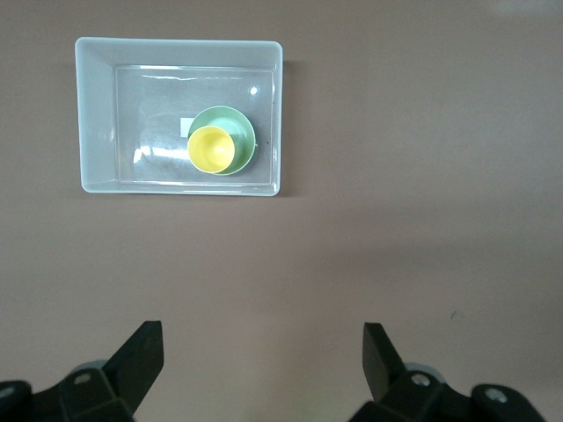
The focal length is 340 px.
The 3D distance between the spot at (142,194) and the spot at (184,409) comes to 0.449 m.
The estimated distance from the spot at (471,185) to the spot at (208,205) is 0.509 m.
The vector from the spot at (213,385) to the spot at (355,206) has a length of 0.465 m.
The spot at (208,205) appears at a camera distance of 0.652 m.
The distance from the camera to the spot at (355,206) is 0.656 m.
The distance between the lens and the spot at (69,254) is 0.657 m.
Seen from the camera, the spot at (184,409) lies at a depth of 0.700 m.
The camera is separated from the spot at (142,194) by 0.648 m.
